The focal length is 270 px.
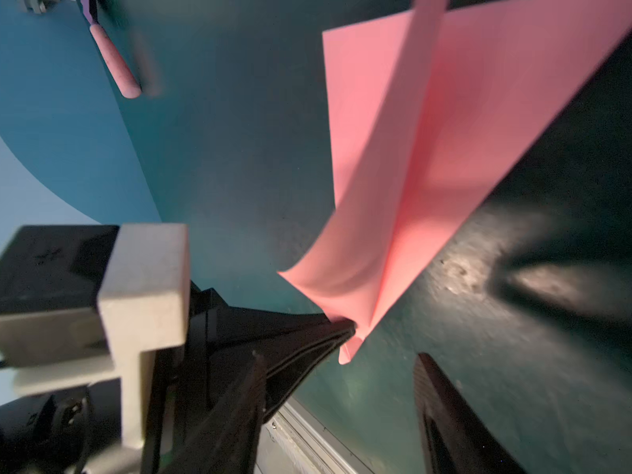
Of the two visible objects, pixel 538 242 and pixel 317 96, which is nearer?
pixel 538 242

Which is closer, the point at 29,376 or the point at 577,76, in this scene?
the point at 577,76

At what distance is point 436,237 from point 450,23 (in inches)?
2.79

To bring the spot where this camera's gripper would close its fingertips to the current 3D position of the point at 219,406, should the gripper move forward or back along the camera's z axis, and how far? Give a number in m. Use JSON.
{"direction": "back", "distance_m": 0.022}

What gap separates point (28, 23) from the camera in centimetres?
56.0

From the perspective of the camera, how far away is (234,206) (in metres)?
0.268

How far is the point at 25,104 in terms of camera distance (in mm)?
570

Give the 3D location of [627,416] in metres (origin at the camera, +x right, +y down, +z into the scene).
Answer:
(0.097, 0.052, 0.080)

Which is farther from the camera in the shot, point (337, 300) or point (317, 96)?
point (337, 300)

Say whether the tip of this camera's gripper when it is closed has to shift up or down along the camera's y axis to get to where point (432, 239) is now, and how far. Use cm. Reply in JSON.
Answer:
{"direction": "up", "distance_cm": 4.4}

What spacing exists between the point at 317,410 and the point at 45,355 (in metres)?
0.254

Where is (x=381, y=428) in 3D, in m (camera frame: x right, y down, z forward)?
(0.048, 0.128, 0.197)

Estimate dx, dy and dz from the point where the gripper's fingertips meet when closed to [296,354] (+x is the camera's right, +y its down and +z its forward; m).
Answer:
(-0.015, 0.014, 0.050)

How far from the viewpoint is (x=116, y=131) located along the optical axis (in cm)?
64.4

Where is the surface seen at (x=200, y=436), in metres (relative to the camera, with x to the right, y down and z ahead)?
(-0.027, 0.044, 0.067)

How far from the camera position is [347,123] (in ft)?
0.403

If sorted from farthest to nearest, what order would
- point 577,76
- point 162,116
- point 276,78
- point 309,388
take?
point 162,116 → point 309,388 → point 276,78 → point 577,76

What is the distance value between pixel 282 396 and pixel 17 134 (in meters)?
0.766

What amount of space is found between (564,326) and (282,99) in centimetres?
16.2

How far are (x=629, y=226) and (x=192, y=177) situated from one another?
375 mm

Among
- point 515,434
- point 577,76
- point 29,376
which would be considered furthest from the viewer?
point 515,434

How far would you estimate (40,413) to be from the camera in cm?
12.4

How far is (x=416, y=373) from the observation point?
9.4 cm

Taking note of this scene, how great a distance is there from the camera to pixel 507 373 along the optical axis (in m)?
0.106

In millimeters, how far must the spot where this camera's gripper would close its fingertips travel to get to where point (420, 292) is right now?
57

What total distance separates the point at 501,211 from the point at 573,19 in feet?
0.166

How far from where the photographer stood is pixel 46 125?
588 mm
